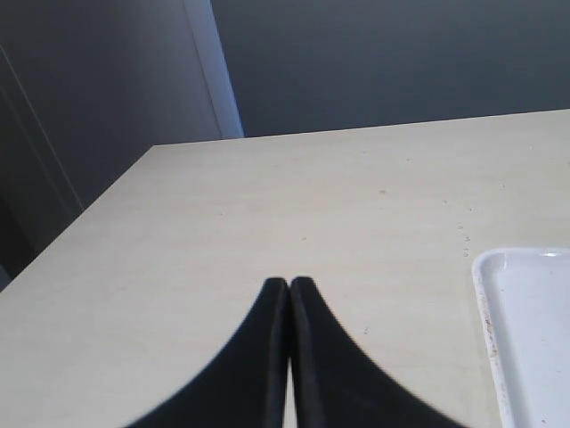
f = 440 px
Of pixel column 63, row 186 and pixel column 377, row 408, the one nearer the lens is pixel column 377, row 408.
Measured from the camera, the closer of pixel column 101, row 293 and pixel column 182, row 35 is pixel column 101, row 293.
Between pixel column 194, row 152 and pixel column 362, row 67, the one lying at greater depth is pixel column 362, row 67.
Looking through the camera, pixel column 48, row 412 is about 33.3 cm away.
